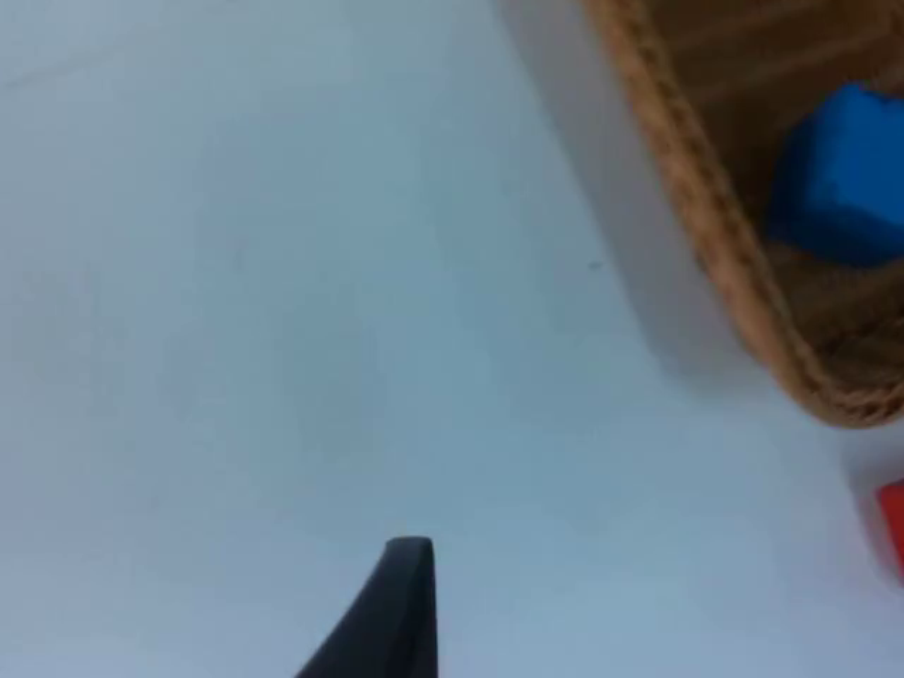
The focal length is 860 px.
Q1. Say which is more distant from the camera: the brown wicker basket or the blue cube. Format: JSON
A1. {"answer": "brown wicker basket"}

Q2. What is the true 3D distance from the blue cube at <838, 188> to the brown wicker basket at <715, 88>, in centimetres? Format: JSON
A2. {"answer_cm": 8.7}

